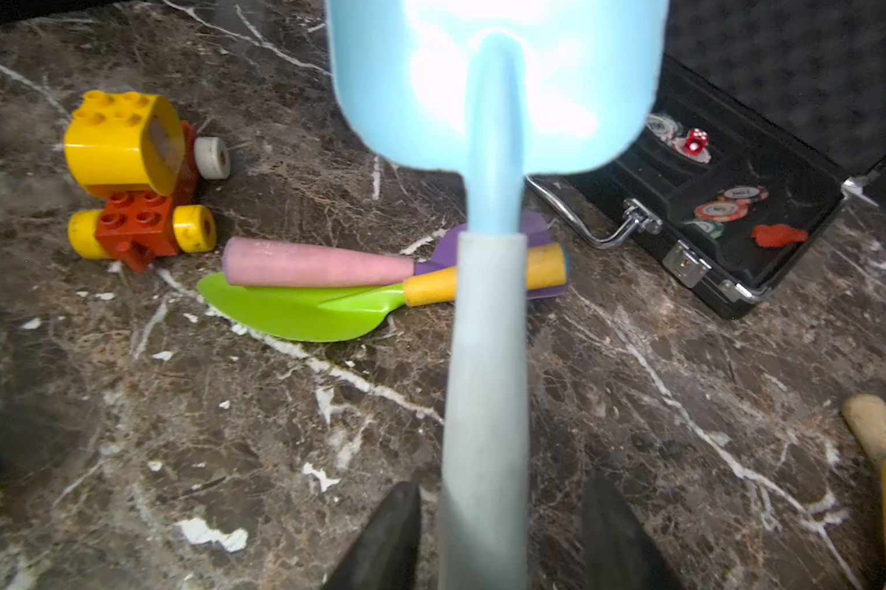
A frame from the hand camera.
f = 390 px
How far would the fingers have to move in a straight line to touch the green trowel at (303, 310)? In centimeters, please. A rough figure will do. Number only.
18

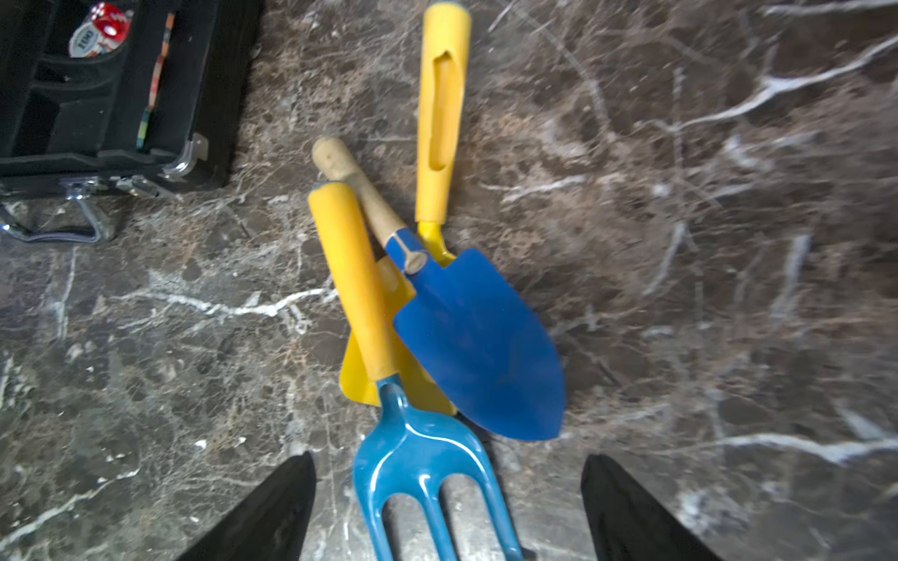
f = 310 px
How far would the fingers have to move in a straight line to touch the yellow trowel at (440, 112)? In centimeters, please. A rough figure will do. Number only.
16

